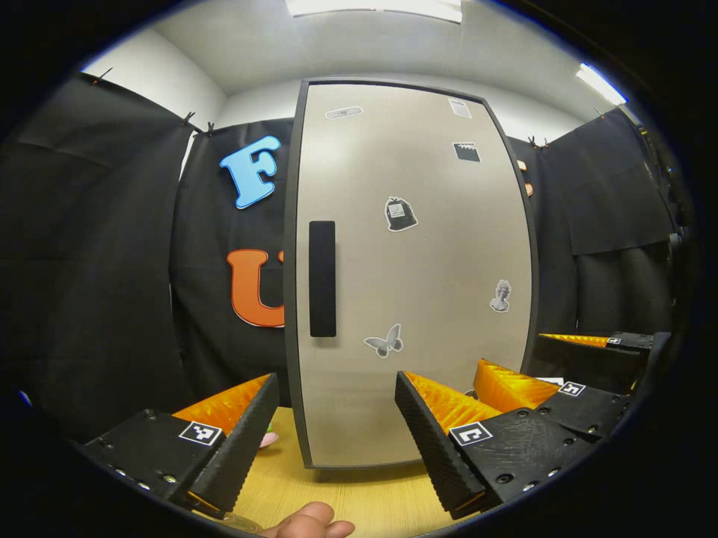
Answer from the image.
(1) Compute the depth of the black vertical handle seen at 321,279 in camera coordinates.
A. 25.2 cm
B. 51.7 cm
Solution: A
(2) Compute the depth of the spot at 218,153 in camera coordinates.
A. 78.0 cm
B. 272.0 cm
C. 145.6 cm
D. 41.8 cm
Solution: A
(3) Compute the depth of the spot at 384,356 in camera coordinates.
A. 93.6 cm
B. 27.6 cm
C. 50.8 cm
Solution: B
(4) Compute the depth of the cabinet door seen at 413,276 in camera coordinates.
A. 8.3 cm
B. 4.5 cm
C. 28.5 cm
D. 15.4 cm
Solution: C
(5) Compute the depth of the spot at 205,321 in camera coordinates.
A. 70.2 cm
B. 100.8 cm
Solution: A
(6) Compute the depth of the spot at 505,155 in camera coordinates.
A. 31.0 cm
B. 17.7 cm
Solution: A
